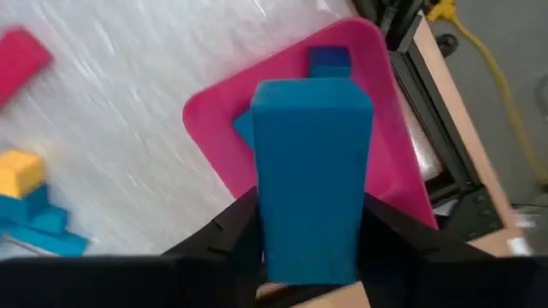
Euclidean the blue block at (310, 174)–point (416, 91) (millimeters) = 177
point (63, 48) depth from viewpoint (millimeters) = 221
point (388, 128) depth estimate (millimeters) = 222
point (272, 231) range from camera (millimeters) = 86
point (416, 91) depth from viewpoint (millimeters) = 214
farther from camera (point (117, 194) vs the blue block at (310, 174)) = point (117, 194)
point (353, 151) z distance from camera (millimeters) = 74
